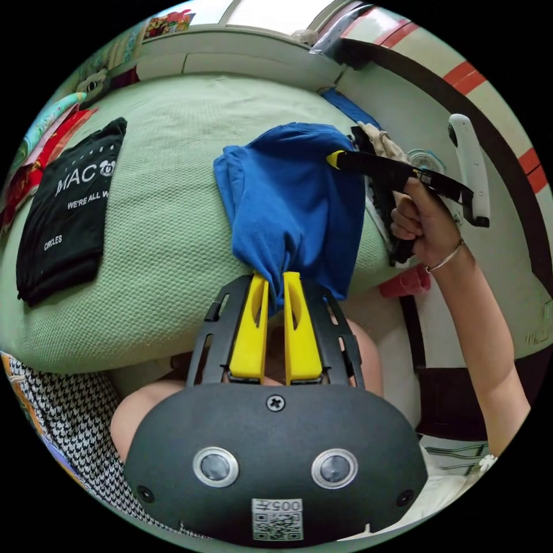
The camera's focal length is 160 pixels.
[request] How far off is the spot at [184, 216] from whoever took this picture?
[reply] 9.3 inches
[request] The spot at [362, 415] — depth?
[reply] 1.6 inches
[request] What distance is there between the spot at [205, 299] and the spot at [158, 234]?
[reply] 5.3 inches
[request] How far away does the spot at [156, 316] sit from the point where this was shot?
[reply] 8.0 inches
